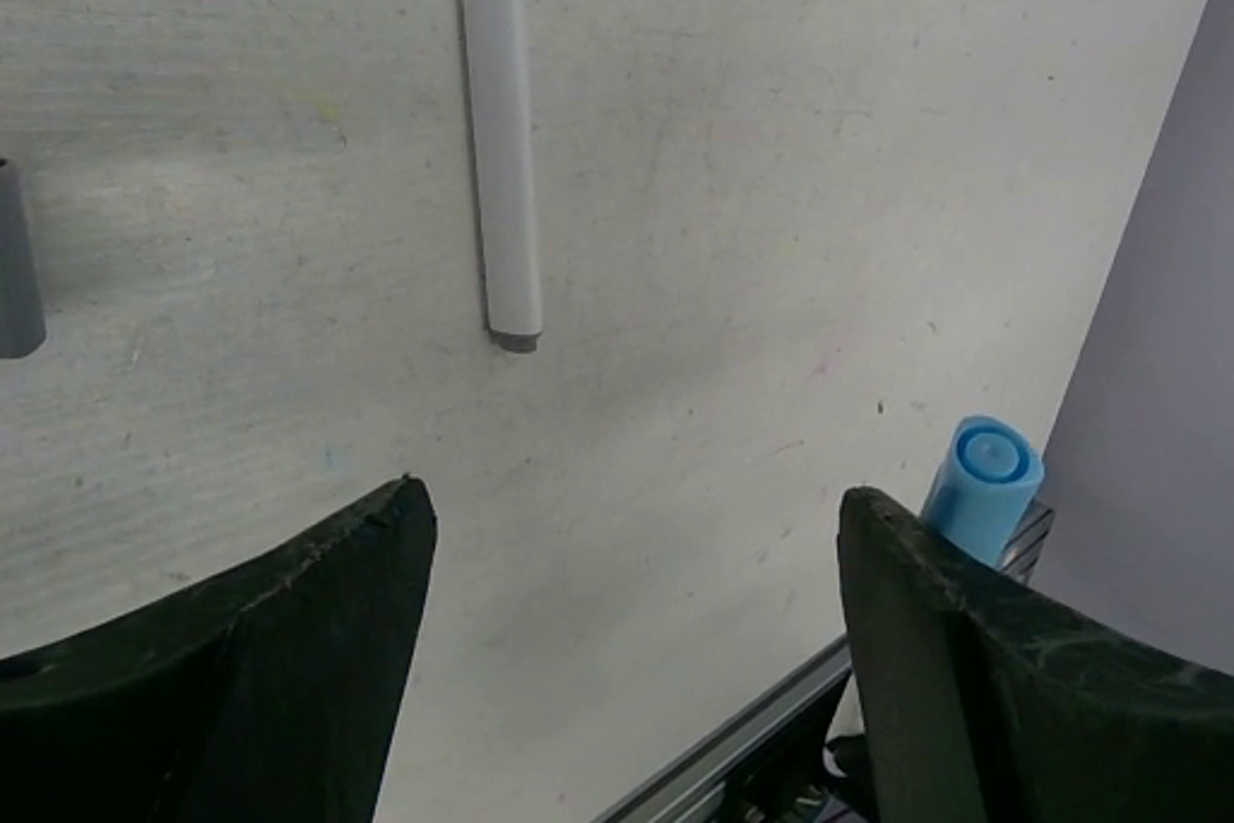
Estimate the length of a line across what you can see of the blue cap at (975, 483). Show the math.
True span ≈ 1.3 cm
Edge pixels: (942, 467), (1026, 509)
Span in the image = sqrt((1026 - 942)^2 + (509 - 467)^2) = 94 px
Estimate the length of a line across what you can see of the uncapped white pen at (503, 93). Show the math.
True span ≈ 1.3 cm
Edge pixels: (467, 96), (527, 92)
Span in the image = sqrt((527 - 467)^2 + (96 - 92)^2) = 60 px
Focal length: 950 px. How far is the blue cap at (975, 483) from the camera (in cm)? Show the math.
Distance from the camera = focal length * true span / span in the image = 950 * 1.3 / 94 = 13.1 cm
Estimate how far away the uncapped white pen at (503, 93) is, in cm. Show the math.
Distance from the camera = focal length * true span / span in the image = 950 * 1.3 / 60 = 20.6 cm
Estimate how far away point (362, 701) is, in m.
0.118
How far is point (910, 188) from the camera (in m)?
0.370
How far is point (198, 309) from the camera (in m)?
0.181
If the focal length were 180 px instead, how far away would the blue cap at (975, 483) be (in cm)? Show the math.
Distance from the camera = focal length * true span / span in the image = 180 * 1.3 / 94 = 2.5 cm
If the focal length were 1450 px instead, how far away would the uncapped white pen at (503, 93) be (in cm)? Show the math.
Distance from the camera = focal length * true span / span in the image = 1450 * 1.3 / 60 = 31.4 cm
